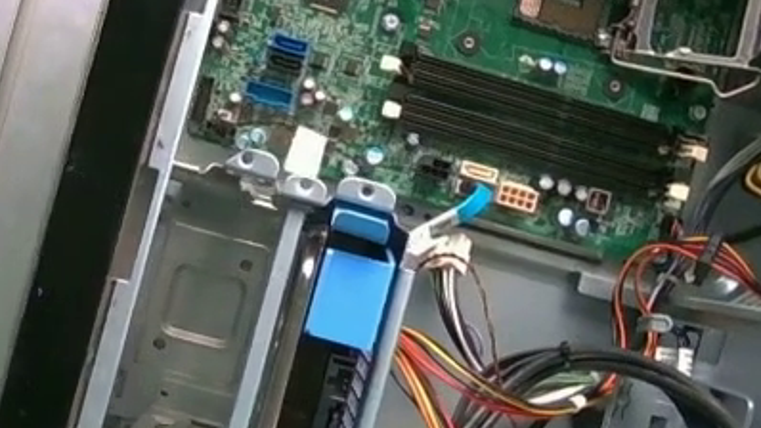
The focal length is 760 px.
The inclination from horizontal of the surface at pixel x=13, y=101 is 0°.
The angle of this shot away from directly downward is 6°.
